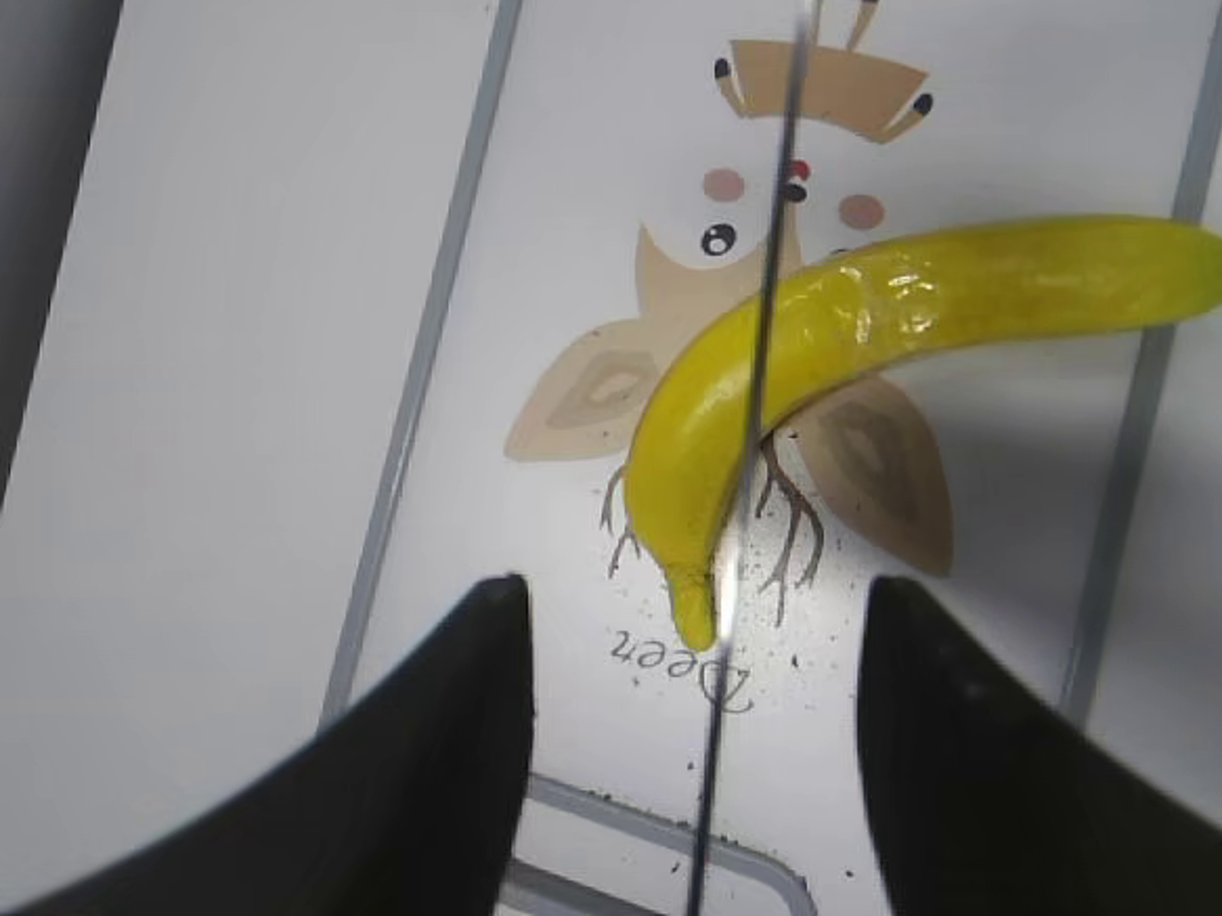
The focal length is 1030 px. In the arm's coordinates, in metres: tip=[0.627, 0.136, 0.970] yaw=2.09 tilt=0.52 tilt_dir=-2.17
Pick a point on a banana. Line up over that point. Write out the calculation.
Banana: at (1086, 275)
Spot straight below the gripper: (841, 559)
Error right in the image ≈ 0.065 m
Error up in the image ≈ 0.076 m
Image right, in the arm's axes = (cos(yaw), sin(yaw)) = (cos(2.09), sin(2.09)) = (-0.496, 0.868)
Image up, in the arm's axes = (-sin(yaw), cos(yaw)) = (-0.868, -0.496)
Move = error right * image right + error up * image up = 0.065 * (-0.496, 0.868) + 0.076 * (-0.868, -0.496) = (-0.098, 0.019) m
Goal = tip + move = (0.627, 0.136) + (-0.098, 0.019) = (0.529, 0.155) m
Distance to move = sqrt((-0.098)^2 + 0.019^2) = 0.100 m
Lined up before moving (within 0.02 m)? 0.100 >= 0.02, so no
